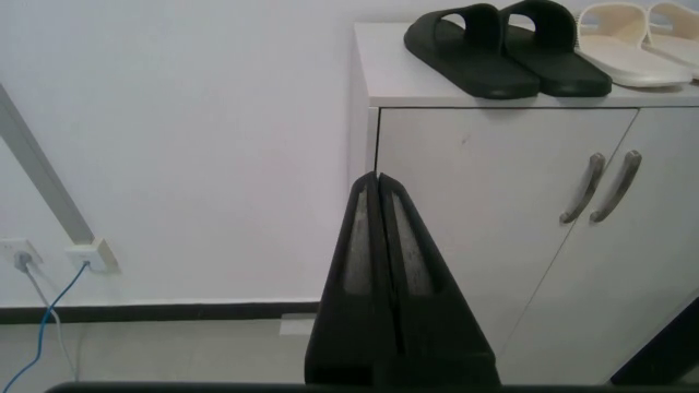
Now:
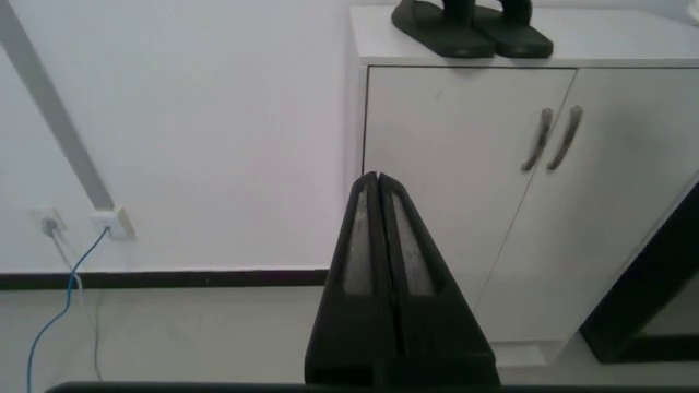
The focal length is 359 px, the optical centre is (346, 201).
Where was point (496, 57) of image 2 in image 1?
[540, 96]
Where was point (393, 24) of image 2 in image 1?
[407, 48]
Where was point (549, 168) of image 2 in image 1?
[594, 220]
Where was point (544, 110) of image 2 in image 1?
[593, 156]
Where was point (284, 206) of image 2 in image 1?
[281, 238]
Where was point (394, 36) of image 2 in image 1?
[409, 64]
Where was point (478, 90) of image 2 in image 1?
[515, 134]
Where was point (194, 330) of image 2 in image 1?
[184, 370]
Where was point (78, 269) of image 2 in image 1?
[57, 303]
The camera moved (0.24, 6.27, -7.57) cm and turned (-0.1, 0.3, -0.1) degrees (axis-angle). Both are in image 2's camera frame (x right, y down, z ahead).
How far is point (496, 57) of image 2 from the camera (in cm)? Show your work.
Same point in image 1: (540, 96)
Lens distortion: small
Corrected for the turn = (540, 96) rotated by (0.1, -0.3, 0.1) degrees = (538, 96)
Disparity in x = 538 - 496 = 42 px
Pixels from centre = 538 - 346 = 192 px
Depth = (focal length × move right - pixels from centre × move ahead) / disparity = (359 × 0.24 - 192 × (-7.57)) / 42 = (86.16 - (-1453.44)) / 42 = 1539.6 / 42 = 36.7 cm
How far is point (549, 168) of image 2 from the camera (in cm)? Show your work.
Same point in image 1: (594, 220)
Lens distortion: small
Corrected for the turn = (594, 220) rotated by (0.1, -0.3, 0.1) degrees = (591, 220)
Disparity in y = 220 - 168 = 52 px
Pixels from centre = 220 - 201 = 19 px
Depth = (focal length × move down - pixels from centre × move ahead) / disparity = (359 × 6.27 - 19 × (-7.57)) / 52 = (2250.93 - (-143.83)) / 52 = 2394.76 / 52 = 46.1 cm
